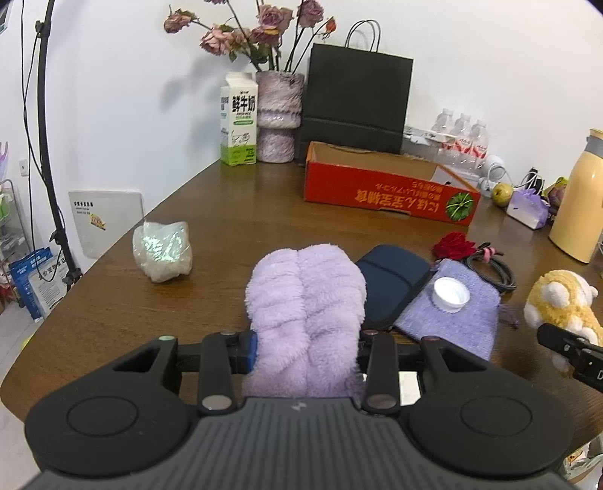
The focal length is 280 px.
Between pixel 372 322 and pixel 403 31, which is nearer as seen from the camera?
pixel 372 322

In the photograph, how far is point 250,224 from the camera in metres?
0.389

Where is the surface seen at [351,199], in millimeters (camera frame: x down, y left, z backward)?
(-87, -87, -467)

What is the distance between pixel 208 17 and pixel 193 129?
0.368m

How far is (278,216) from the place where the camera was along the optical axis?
1.368 ft

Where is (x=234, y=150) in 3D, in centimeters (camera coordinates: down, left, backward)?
(-24.1, 15.7, -63.8)

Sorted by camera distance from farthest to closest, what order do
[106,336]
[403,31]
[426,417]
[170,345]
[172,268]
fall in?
[403,31], [172,268], [106,336], [170,345], [426,417]

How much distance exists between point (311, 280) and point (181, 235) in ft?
0.557

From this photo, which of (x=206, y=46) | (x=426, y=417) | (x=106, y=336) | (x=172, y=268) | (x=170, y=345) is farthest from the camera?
(x=206, y=46)

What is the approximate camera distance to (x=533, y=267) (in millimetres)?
363

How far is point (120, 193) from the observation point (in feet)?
2.891

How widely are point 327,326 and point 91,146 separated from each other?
1139 millimetres

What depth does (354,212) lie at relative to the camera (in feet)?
1.499

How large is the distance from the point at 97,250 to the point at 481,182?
59.87 inches

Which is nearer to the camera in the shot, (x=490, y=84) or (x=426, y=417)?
(x=426, y=417)

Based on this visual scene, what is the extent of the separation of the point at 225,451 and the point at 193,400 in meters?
0.142

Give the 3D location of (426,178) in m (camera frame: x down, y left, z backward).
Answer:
(-0.183, -0.319, -0.649)

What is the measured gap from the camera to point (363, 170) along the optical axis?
1.433 ft

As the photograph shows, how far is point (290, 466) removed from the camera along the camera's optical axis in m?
0.040

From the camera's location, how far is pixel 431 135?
608 mm

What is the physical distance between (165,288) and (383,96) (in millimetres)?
628

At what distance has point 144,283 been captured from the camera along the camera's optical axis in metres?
0.257

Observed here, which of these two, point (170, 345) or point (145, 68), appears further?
point (145, 68)
